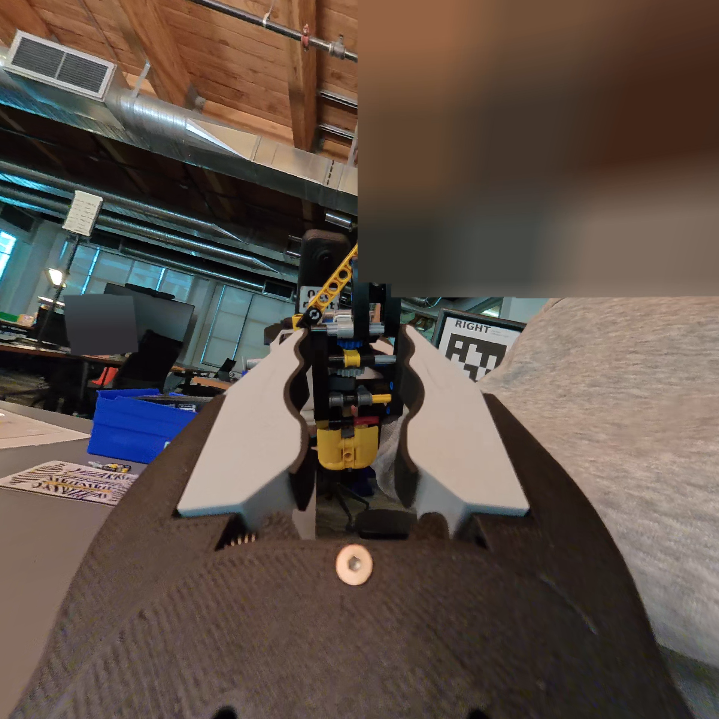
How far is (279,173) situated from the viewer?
2628 mm

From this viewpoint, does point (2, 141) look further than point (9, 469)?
Yes

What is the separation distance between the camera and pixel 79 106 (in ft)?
7.858

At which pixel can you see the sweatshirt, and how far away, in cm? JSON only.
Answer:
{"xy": [603, 467], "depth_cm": 18.1}

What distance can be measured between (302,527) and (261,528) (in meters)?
0.415

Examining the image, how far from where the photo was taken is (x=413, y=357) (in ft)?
0.362

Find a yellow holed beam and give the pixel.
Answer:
[334, 284]

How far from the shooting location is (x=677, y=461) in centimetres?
15.3

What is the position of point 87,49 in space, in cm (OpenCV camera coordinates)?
(-256.5, -292.9, 284.8)

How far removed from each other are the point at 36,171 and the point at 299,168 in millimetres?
4561

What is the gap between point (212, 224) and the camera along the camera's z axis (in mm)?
4722

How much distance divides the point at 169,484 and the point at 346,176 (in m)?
3.116

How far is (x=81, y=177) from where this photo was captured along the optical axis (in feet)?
14.770

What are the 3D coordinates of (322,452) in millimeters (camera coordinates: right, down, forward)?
(-24, 60, 195)

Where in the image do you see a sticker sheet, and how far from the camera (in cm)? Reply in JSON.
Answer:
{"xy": [73, 482], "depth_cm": 39.2}

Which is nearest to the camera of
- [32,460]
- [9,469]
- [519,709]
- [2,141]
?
[519,709]

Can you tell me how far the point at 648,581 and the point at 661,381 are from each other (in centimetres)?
11.0

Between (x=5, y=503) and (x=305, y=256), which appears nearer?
(x=305, y=256)

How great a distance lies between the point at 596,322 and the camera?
0.232 m

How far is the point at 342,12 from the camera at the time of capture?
211.4 centimetres
